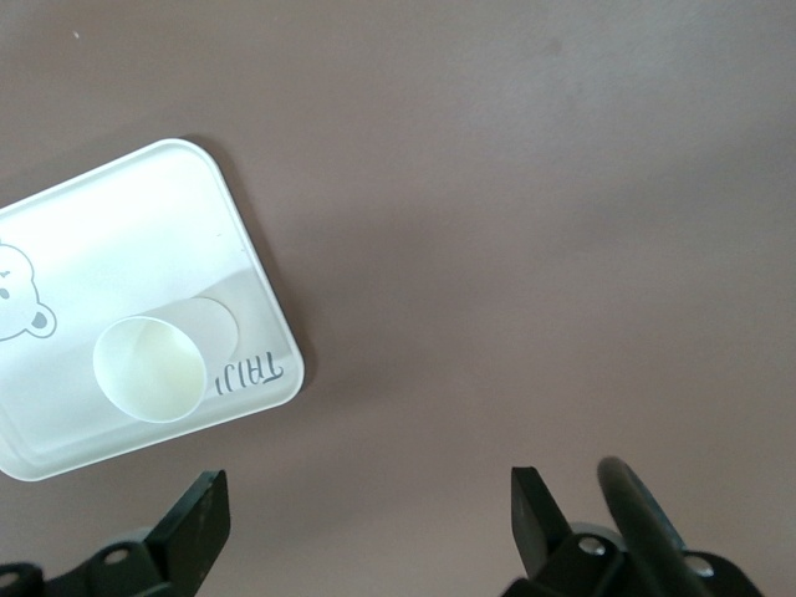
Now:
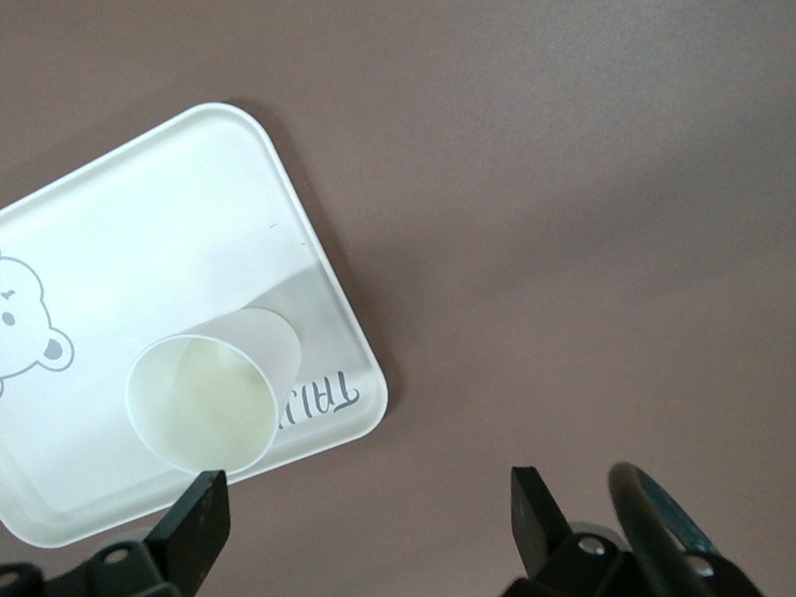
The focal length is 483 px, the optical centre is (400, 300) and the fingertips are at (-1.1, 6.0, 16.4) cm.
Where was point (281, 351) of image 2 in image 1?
[217, 333]
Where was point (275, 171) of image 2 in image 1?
[221, 193]
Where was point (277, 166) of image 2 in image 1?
[223, 189]
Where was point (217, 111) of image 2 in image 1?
[176, 145]
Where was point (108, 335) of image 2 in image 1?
[85, 311]
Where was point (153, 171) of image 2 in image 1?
[124, 187]
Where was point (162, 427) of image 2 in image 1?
[122, 386]
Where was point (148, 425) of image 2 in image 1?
[112, 385]
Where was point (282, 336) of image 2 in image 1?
[221, 322]
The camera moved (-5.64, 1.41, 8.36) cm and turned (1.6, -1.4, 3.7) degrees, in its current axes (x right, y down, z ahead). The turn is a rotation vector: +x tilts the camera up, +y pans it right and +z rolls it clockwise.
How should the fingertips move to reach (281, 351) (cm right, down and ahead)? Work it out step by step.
Same point in image 1: (217, 333)
Lens distortion: small
Without the rotation = (217, 333) rotated by (-1.6, 1.4, -3.7) degrees = (233, 358)
Parallax in x = 233 - 281 = -48 px
Pixels from centre = 233 - 400 = -167 px
Depth = (focal length * move right - pixels from centre * move ahead) / parallax = (483 * (-5.64) - (-167) * 8.36) / (-48) = (-2724.12 - (-1396.12)) / (-48) = -1328 / (-48) = 27.7 cm
Right of the camera = (x - centre x) * depth / focal length = (281 - 400) * 27.7 / 483 = -6.8 cm
Down from the camera = (y - centre y) * depth / focal length = (351 - 300) * 27.7 / 483 = 2.9 cm
From the fingertips = (right, down, depth) - fingertips = (-6.8, 2.9, 27.7) - (-1.1, 6.0, 16.4) = (-5.7, -3.1, 11.3) cm
Between the fingers? no
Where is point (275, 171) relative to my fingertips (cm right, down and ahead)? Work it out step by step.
Same point in image 1: (221, 193)
Lens distortion: small
Without the rotation = (221, 193) rotated by (-1.6, 1.4, -3.7) degrees = (229, 219)
Parallax in y = 219 - 171 = 48 px
Pixels from centre = 219 - 300 = -81 px
Depth = (focal length * move down - pixels from centre * move ahead) / parallax = (483 * 1.41 - (-81) * 8.36) / 48 = (681.03 - (-677.16)) / 48 = 1358.19 / 48 = 28.3 cm
Right of the camera = (x - centre x) * depth / focal length = (275 - 400) * 28.3 / 483 = -7.3 cm
Down from the camera = (y - centre y) * depth / focal length = (171 - 300) * 28.3 / 483 = -7.6 cm
From the fingertips = (right, down, depth) - fingertips = (-7.3, -7.6, 28.3) - (-1.1, 6.0, 16.4) = (-6.2, -13.6, 11.9) cm
Between the fingers? no
